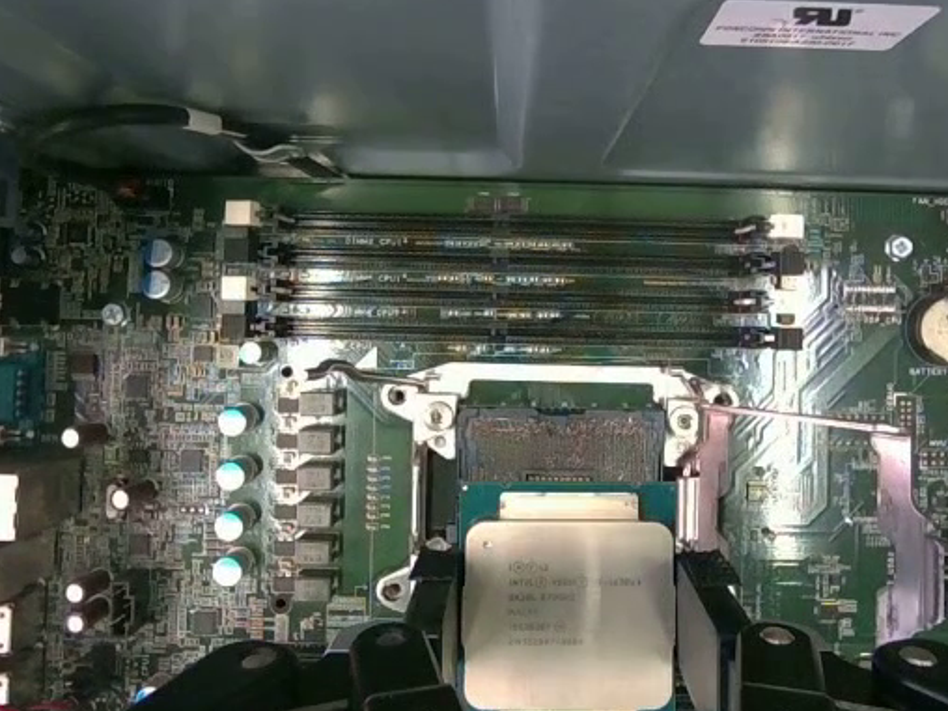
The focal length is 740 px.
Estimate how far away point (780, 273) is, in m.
0.202
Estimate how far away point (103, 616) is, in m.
0.205
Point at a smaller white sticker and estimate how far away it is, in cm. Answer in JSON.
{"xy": [747, 21], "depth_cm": 10.7}
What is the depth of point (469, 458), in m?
0.211
